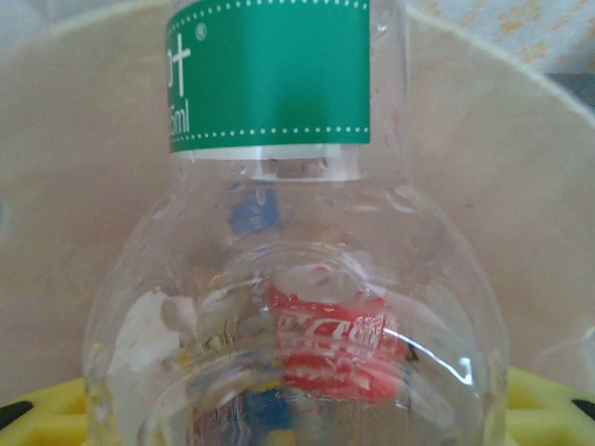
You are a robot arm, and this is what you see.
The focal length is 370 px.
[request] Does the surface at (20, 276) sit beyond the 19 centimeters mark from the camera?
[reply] no
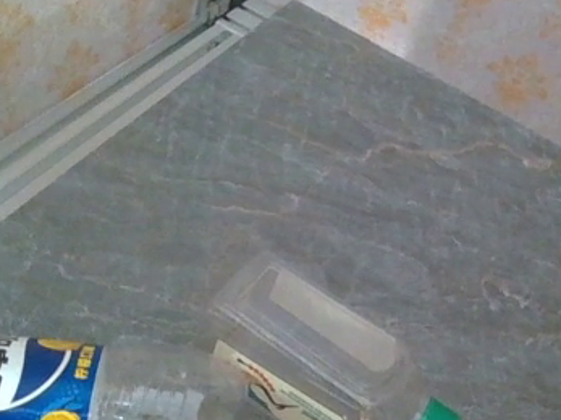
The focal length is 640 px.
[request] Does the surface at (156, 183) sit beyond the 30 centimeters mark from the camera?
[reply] yes
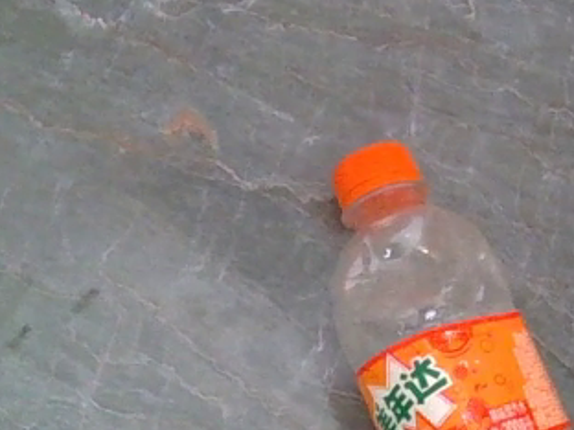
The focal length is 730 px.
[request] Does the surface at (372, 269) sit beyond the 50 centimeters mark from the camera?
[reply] no
